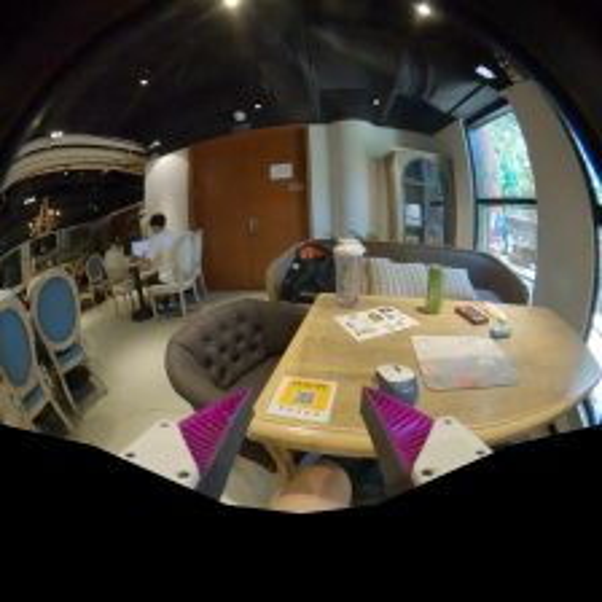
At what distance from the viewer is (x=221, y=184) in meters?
3.175

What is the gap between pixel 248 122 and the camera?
2.767 m

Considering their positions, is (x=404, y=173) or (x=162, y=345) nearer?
(x=162, y=345)

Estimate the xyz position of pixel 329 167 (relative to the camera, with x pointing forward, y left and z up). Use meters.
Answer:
(2.908, -0.386, 1.854)

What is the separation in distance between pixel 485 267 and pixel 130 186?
710.4 centimetres

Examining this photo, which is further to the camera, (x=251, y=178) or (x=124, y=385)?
(x=251, y=178)

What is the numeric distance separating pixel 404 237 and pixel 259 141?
251.8 centimetres

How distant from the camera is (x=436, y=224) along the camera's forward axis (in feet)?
8.880

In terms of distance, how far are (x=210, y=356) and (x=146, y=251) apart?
7.895ft

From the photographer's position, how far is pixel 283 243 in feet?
11.022

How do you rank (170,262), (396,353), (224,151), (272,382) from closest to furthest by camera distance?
(272,382) → (396,353) → (170,262) → (224,151)

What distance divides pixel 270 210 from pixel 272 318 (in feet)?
8.726

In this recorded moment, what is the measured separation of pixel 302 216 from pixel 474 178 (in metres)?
2.455

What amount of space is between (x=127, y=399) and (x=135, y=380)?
0.247 metres

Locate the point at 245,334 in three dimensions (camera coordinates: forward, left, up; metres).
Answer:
(0.934, 0.227, -0.139)

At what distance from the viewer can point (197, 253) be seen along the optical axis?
303.1 centimetres

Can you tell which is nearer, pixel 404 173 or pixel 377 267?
pixel 377 267

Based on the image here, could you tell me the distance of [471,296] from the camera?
1.244 metres

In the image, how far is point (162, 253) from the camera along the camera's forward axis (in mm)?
2320

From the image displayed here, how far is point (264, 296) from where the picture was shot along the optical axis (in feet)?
10.974

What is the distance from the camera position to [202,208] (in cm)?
332.5

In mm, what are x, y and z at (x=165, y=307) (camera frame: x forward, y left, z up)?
(2759, 1815, -96)

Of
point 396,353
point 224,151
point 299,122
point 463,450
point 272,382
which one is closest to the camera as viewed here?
point 463,450
